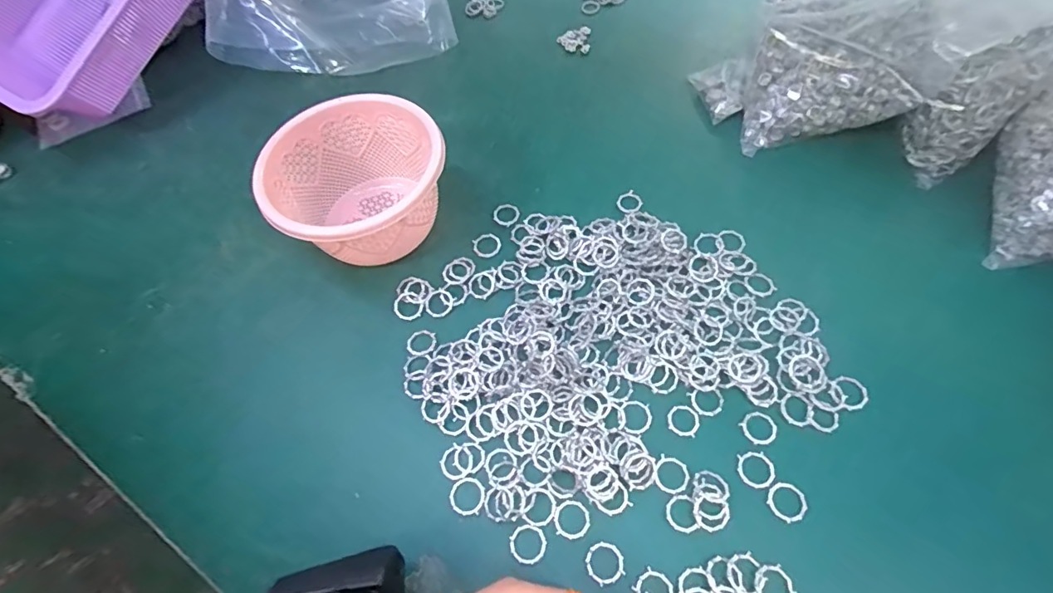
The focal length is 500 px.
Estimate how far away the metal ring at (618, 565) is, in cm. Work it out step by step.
Opposite edges: (602, 541), (602, 586)
Actual span ≈ 2.9 cm
Apparent span = 586 - 541 = 45 px
Distance from the camera = focal length * actual span / apparent span = 500 * 2.9 / 45 = 32.2 cm
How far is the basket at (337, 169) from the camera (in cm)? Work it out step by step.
Opposite edges: (252, 172), (442, 172)
Actual span ≈ 16.4 cm
Apparent span = 442 - 252 = 190 px
Distance from the camera = focal length * actual span / apparent span = 500 * 16.4 / 190 = 43.2 cm
